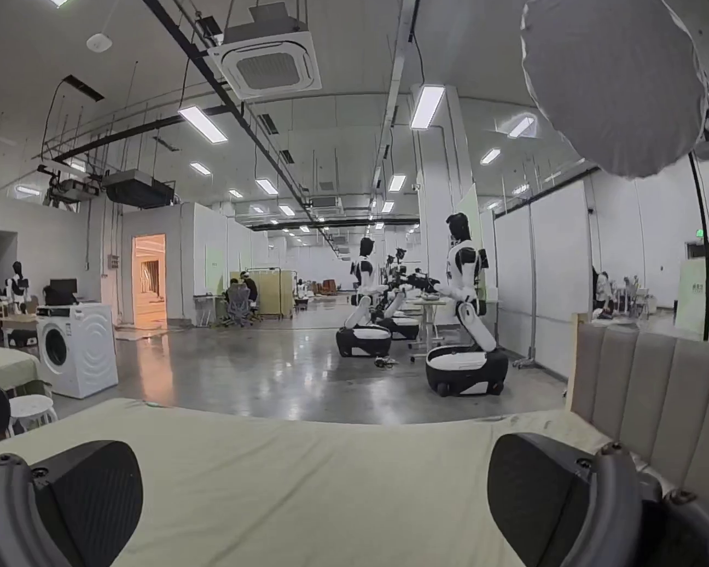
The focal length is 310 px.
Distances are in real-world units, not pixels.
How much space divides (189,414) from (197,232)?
7.029 metres

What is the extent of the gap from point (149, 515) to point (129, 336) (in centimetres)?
626.2

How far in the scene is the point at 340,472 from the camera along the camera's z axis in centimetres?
73.6

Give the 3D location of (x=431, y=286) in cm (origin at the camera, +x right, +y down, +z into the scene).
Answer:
(61.7, 2.4, 245.7)

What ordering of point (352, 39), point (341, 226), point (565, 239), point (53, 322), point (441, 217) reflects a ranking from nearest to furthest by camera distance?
point (53, 322) < point (565, 239) < point (352, 39) < point (441, 217) < point (341, 226)

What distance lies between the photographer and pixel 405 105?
21.249 feet

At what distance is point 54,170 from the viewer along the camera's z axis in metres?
4.426

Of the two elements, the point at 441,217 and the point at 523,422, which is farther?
the point at 441,217

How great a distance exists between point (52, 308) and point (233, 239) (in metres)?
6.653

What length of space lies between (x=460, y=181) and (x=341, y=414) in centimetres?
545.8

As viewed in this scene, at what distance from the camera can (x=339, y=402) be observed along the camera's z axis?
253.4 cm

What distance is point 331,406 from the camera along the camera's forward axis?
7.955 feet

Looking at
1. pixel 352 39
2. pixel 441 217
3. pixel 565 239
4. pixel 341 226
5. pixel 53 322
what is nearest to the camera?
pixel 53 322

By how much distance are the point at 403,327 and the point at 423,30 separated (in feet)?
16.649

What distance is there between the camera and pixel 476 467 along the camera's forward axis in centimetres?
72.6

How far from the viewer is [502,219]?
3.913 metres

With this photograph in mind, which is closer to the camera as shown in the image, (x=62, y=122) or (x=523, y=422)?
(x=523, y=422)

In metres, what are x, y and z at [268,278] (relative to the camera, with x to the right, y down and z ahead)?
(-2.256, -0.138, 8.015)

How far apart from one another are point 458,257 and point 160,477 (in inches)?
97.06

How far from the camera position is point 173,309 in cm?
685.1

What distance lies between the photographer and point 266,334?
610.0cm

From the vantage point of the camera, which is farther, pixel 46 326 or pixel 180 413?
pixel 46 326

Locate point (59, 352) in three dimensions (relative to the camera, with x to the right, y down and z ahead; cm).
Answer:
(-261.2, 61.0, 187.9)
